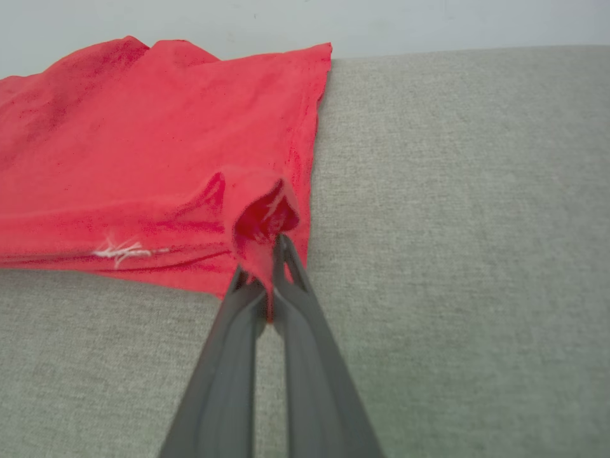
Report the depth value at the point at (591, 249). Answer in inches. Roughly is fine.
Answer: 6 in
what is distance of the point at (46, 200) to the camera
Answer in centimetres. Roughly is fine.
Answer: 18 cm
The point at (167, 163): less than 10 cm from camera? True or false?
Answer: False
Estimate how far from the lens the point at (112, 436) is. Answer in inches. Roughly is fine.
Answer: 4 in
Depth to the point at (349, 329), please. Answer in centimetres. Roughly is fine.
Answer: 13 cm
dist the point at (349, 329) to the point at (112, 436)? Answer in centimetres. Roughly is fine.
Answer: 10 cm
